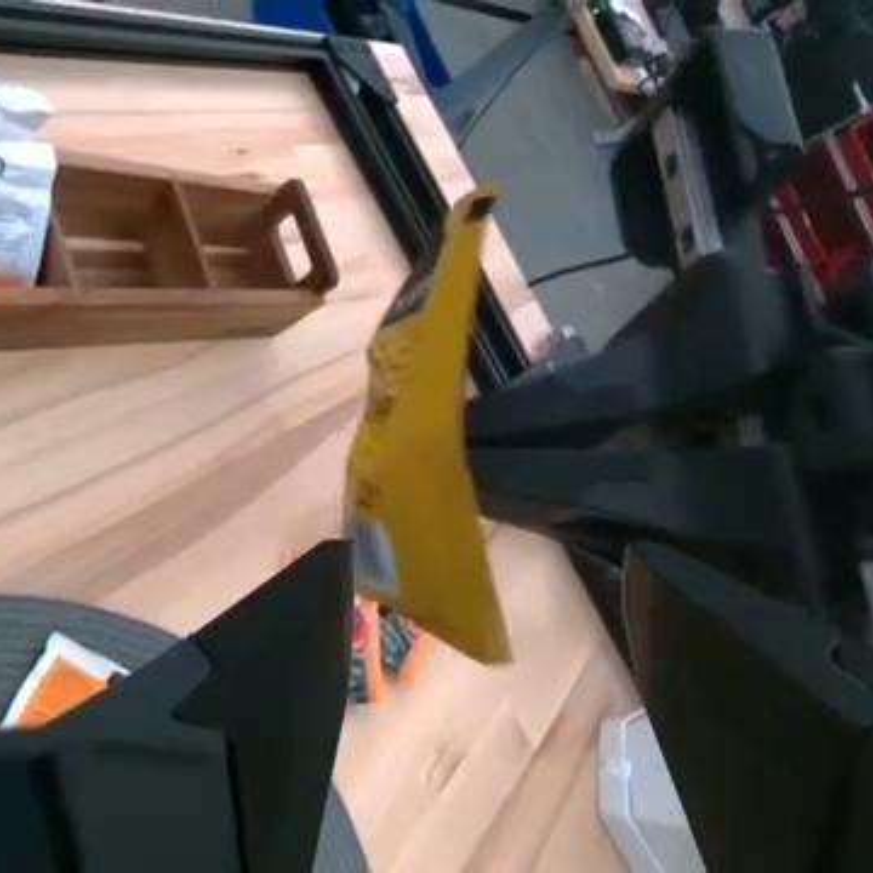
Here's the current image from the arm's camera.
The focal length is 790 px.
Operator: Should a centred tool travel towards or away from the left side of the frame to grab the wooden compartment tray @ (185,243)?
Robot: Towards
Operator: If this image were displayed mirrored, would the part of the wooden compartment tray @ (185,243) show up on the right or left half?
Robot: Right
